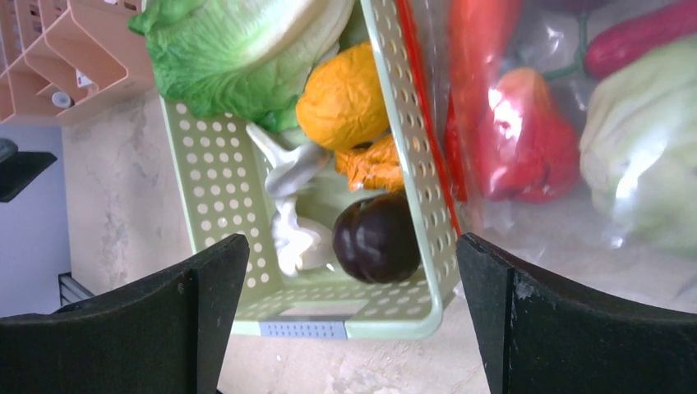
how much do we shift the wrist sideways to center the fingers on the red zip strip
A rough figure will do.
right: 53 millimetres
Find the left/right offset of the pale-green cabbage at column 639, row 133 relative to the tips of the gripper. A rough figure will do.
right: 104 millimetres
What's the approach-axis offset to the red zip strip from the fingertips? A rough figure will do.
84 millimetres
How far is the pale-green cabbage at column 639, row 133 beyond where the jaws currently end, along the gripper axis? A rough figure will do.
16 millimetres
